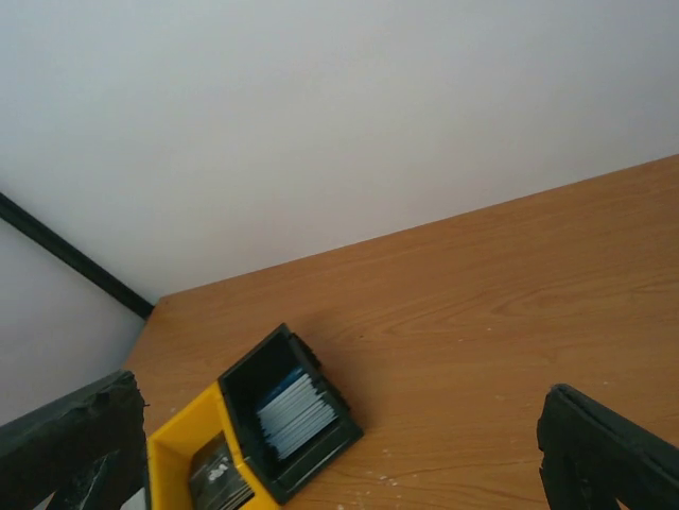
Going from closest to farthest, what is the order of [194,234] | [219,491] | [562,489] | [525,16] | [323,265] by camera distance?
[562,489]
[525,16]
[219,491]
[323,265]
[194,234]

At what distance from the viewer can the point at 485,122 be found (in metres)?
0.55

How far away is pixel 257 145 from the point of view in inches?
24.86

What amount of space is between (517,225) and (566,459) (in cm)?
54.9

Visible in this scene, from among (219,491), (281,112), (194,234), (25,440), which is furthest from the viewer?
(194,234)

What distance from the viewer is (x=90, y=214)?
0.81 m

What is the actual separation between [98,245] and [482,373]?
81.1 centimetres

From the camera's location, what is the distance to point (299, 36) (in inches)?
19.76

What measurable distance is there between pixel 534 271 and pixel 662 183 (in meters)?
0.19

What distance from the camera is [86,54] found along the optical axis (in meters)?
0.56

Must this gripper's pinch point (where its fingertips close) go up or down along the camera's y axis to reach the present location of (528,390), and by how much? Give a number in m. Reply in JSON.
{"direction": "down", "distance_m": 0.111}

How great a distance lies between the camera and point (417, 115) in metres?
0.56

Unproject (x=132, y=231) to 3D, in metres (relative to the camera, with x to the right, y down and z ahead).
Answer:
(-0.416, -0.044, 0.831)

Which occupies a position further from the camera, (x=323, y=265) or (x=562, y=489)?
(x=323, y=265)

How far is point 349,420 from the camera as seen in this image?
465 mm

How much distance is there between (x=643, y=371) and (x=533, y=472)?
0.14 meters

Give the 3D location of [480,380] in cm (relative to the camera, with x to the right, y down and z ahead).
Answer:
(15.8, 14.3, 46.3)

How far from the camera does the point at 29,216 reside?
0.82 metres

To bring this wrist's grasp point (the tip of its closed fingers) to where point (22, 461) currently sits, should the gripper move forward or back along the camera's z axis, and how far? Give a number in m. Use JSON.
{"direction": "back", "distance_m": 0.034}

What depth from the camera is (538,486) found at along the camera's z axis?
1.218 ft

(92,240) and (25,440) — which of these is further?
(92,240)

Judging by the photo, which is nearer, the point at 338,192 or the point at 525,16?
the point at 525,16

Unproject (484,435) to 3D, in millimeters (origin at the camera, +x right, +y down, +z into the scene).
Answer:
(149, 186, 423)

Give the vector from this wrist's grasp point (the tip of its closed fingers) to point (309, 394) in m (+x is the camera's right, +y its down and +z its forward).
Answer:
(-0.040, 0.152, 0.444)

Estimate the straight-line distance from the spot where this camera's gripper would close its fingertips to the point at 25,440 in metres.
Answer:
0.06

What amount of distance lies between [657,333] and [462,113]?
13.15 inches

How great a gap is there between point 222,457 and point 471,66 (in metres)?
0.58
